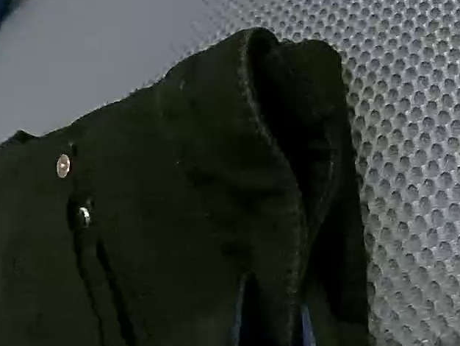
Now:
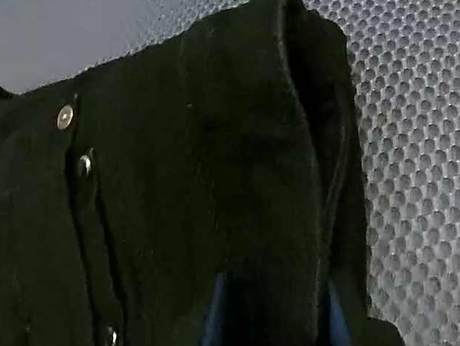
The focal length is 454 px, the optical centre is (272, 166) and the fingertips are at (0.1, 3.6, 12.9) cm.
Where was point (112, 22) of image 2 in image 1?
[134, 48]
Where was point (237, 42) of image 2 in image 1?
[207, 90]
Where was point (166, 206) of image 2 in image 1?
[163, 242]
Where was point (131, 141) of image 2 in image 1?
[127, 181]
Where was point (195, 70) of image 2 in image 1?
[174, 116]
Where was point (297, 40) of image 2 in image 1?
[271, 78]
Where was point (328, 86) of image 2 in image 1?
[316, 123]
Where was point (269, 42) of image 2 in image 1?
[236, 90]
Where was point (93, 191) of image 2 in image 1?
[94, 237]
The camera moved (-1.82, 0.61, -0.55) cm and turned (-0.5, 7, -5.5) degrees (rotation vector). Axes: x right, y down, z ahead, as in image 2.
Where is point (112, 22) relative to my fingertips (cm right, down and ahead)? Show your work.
Same point in image 1: (134, 48)
Lens distortion: too large to triangulate
Depth ≈ 27.4 cm
Right of the camera ≈ -10.5 cm
Down from the camera ≈ -9.4 cm
Offset = (right, down, depth) − fingertips = (-10.5, -9.4, 27.4) − (0.1, 3.6, 12.9) = (-10.6, -13.0, 14.5) cm
If I closed now, would that point be between the fingertips? no
